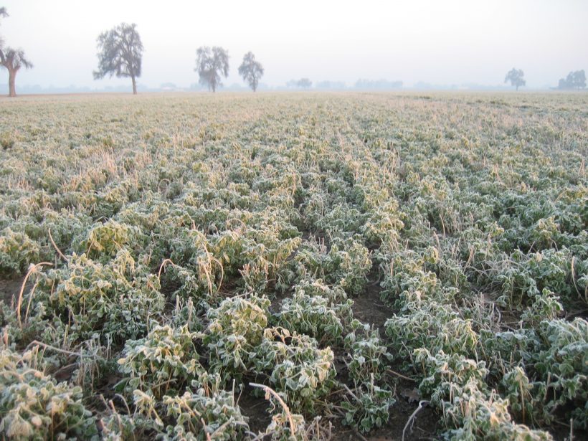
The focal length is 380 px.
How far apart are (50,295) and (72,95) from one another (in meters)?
71.3

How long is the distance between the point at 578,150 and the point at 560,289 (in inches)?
375

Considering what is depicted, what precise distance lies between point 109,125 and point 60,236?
1439cm

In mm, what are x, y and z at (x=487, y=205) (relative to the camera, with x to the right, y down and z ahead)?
(3332, -259, 6461)

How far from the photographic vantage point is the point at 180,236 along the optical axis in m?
5.46

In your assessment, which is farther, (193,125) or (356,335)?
(193,125)

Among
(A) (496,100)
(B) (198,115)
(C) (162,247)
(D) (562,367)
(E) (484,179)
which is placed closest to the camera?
(D) (562,367)

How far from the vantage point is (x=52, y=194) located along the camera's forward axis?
770 centimetres

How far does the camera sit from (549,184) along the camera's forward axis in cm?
754

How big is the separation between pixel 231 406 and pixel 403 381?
1.52 m

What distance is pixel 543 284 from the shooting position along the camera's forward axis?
4.20m

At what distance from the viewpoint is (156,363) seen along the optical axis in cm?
290

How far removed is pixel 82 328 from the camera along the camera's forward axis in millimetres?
3619

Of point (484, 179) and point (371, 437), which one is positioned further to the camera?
point (484, 179)

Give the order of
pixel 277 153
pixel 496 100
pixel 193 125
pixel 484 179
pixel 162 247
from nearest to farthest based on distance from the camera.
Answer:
pixel 162 247, pixel 484 179, pixel 277 153, pixel 193 125, pixel 496 100

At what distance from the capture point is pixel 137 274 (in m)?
4.40

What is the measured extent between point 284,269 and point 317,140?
30.5 ft

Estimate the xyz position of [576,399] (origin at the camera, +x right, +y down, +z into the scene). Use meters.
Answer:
(2.09, 1.33, 2.78)

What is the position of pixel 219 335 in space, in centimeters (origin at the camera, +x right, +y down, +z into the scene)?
(-65, 99, 325)

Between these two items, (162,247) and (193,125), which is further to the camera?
(193,125)

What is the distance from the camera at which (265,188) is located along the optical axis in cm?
808

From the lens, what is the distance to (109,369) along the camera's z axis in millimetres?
3221

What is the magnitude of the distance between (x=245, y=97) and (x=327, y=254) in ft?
146
